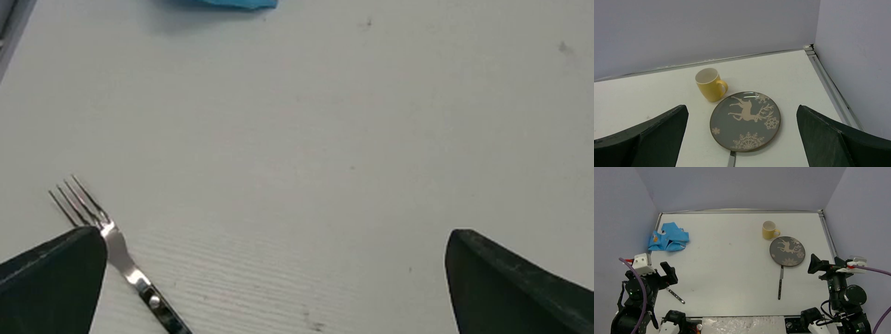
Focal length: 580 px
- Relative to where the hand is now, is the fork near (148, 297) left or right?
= left
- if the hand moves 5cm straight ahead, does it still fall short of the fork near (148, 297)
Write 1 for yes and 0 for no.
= 1
